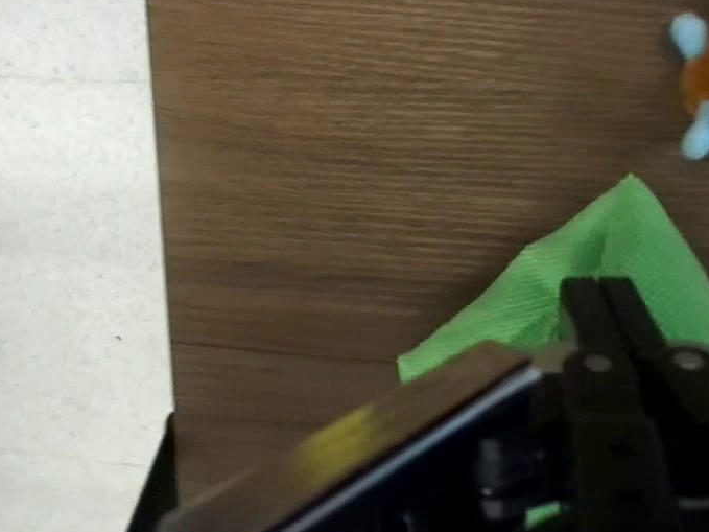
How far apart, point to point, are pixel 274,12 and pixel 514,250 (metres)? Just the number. 0.128
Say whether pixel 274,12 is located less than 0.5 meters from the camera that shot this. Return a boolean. True
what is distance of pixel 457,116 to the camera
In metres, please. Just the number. 0.286
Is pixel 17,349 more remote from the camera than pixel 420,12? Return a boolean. True
